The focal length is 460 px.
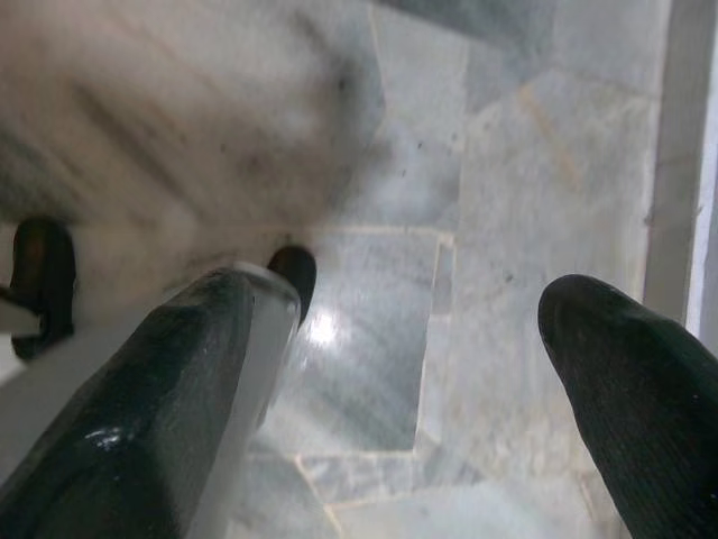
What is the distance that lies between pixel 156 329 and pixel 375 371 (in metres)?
0.601

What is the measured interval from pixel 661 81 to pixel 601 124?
0.107 meters

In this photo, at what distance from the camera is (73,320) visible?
1.998ft

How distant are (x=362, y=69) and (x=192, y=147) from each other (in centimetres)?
24.7

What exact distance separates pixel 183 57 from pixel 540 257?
0.555 meters

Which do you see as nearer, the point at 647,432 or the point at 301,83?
the point at 647,432

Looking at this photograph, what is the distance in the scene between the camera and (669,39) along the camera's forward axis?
2.096 ft

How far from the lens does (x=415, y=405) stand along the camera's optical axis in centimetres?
66.3

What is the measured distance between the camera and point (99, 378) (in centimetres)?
6.3

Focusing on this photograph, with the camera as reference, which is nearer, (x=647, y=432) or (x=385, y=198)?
(x=647, y=432)

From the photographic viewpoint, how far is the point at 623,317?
0.078 m

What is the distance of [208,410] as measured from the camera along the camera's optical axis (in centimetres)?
7.4

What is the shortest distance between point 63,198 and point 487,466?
27.68 inches

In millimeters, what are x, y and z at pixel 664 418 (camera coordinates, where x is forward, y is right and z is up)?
(64, 44, -22)

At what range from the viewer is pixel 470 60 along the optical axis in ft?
2.034

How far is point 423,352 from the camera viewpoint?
0.656 meters

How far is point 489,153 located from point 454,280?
0.182 meters

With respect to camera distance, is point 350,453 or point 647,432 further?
point 350,453

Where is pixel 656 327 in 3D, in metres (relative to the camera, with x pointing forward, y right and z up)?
(0.074, 0.049, -0.011)

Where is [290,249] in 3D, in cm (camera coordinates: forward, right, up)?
(61.3, -8.8, 1.4)

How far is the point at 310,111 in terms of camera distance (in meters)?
0.611
